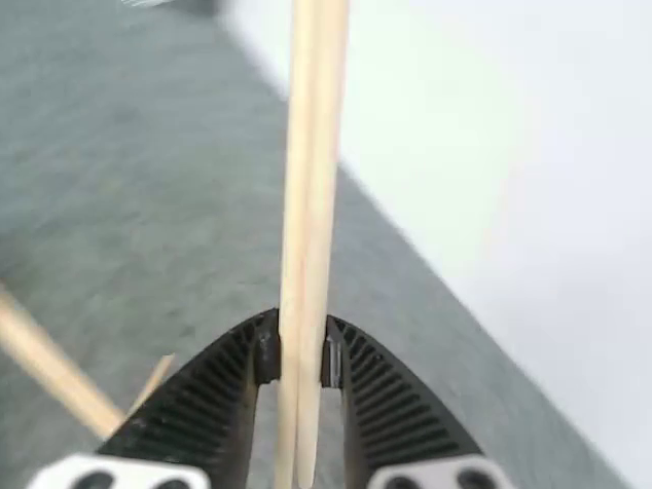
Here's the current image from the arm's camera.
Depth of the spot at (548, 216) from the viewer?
0.426m

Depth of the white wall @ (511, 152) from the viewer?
0.424m

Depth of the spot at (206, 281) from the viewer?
0.410m

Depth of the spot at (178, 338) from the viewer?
0.376m

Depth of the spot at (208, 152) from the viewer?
0.480m

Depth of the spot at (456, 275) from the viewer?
0.518m

